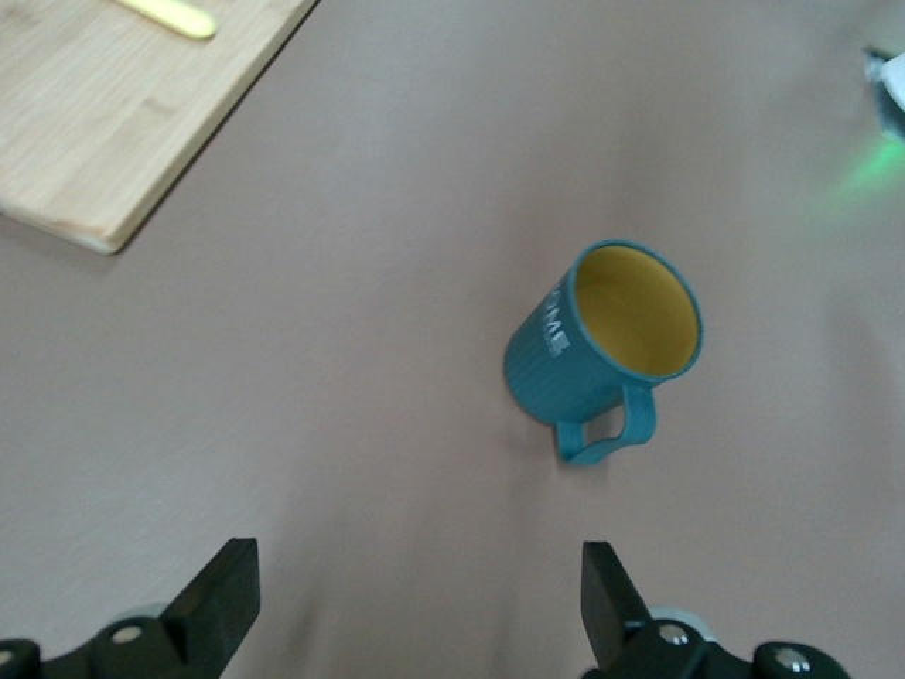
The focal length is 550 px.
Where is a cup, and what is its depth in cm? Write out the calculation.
Position in the image: (617, 331)
Edge pixels: (550, 423), (678, 272)
Size in pixels = √((678 − 550)² + (423 − 272)²) = 198 px
Actual size ≈ 11.5 cm
Distance = focal length × actual size ÷ size in pixels = 550 × 11.5 ÷ 198 = 31.9 cm
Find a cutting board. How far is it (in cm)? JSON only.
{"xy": [111, 102], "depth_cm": 32.7}
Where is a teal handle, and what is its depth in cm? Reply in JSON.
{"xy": [576, 451], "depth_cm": 33.1}
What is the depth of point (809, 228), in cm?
53.2
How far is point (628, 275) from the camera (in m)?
0.316
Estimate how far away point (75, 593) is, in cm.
23.9
